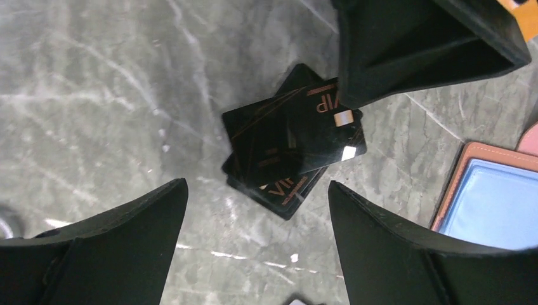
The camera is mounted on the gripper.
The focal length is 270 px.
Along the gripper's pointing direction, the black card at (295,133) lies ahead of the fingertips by 4 cm.
